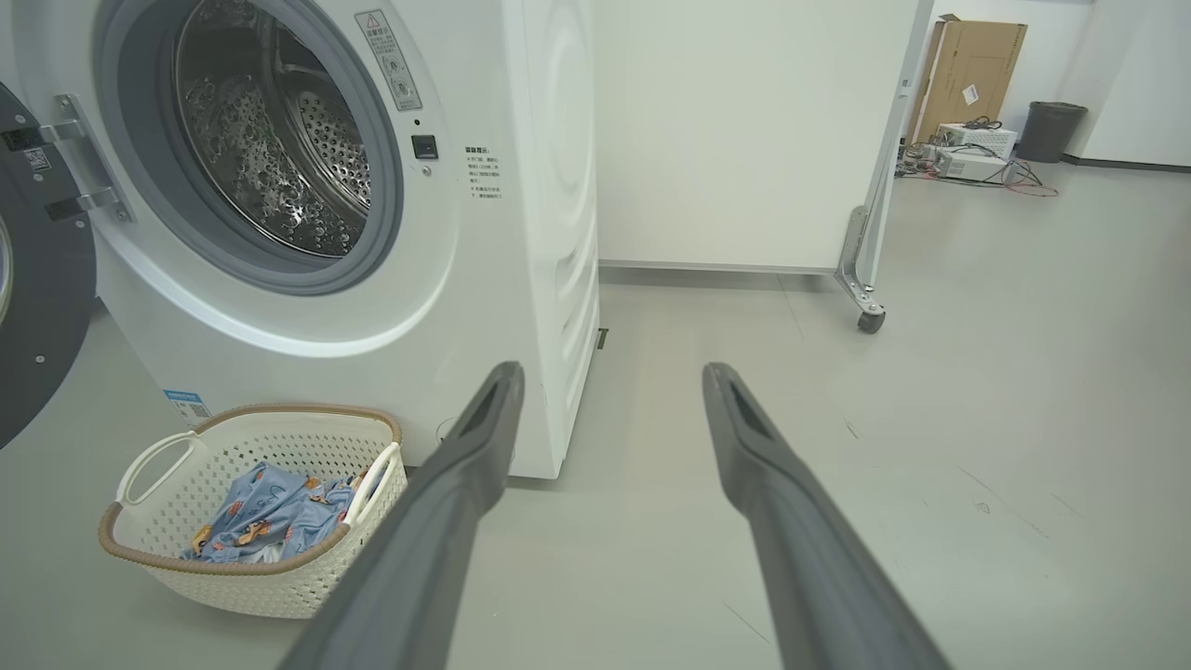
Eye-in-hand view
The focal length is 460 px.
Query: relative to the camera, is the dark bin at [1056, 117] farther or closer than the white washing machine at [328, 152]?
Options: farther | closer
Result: farther
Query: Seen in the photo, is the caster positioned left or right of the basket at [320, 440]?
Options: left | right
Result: right
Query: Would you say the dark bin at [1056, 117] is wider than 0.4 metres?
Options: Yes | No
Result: No
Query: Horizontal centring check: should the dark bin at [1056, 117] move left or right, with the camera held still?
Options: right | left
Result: left
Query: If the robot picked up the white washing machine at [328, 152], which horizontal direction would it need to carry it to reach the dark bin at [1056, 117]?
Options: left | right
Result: right
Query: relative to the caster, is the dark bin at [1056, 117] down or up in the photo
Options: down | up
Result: up
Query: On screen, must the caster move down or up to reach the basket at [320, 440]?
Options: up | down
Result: down
